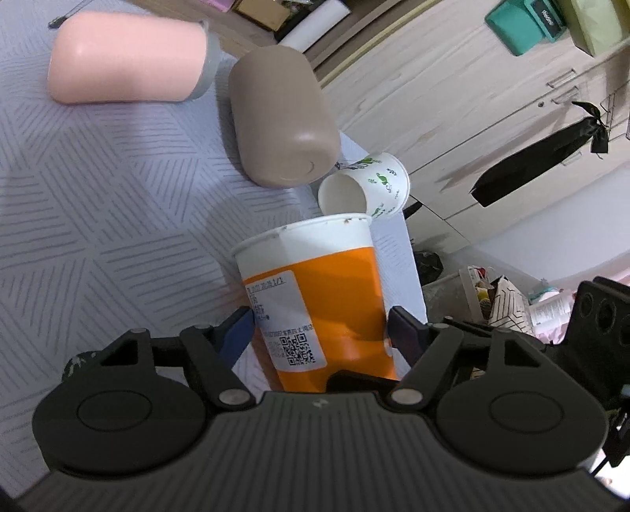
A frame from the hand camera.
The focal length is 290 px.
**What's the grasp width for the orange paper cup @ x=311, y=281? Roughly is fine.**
62 mm

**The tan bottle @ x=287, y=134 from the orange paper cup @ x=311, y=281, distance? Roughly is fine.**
100 mm

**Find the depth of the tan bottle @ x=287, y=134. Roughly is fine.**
176 mm

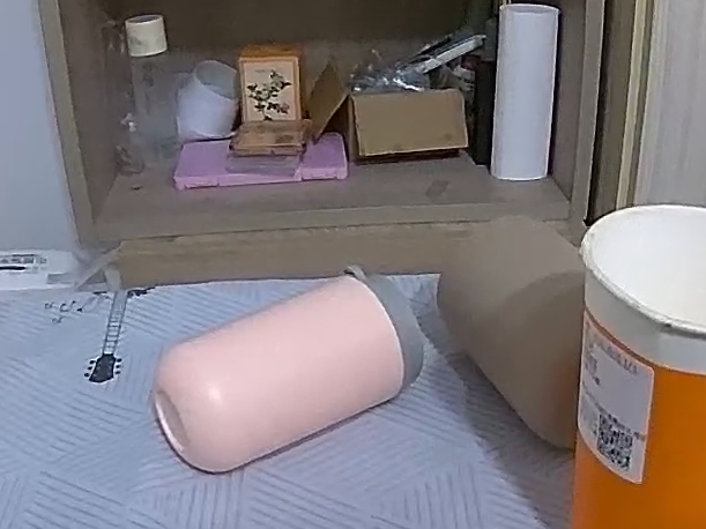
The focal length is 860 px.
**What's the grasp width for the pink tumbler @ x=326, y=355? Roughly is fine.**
59 mm

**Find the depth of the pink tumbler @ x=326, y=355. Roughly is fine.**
374 mm

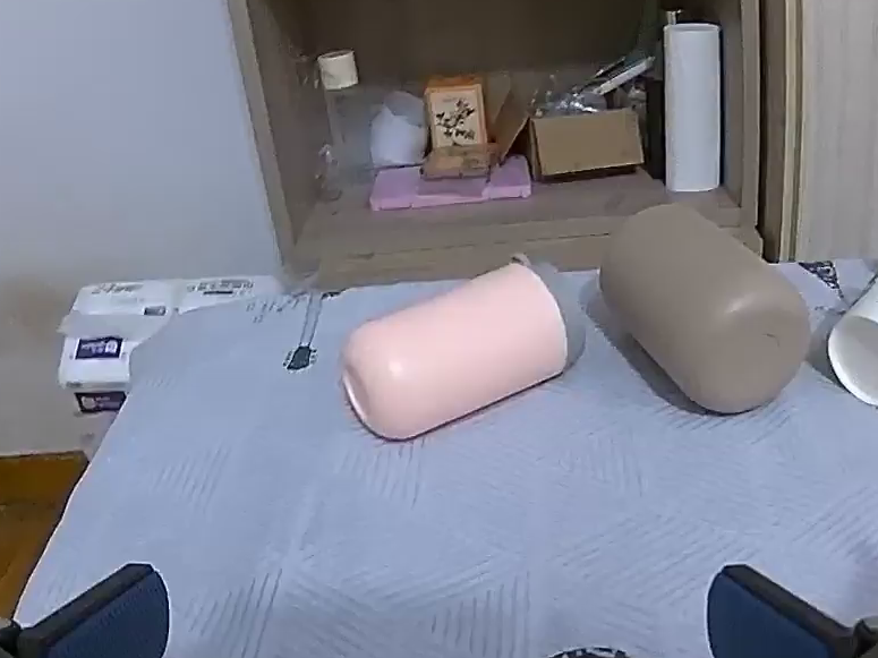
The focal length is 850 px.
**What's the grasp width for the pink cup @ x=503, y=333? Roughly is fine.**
58 mm

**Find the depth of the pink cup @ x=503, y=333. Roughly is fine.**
406 mm

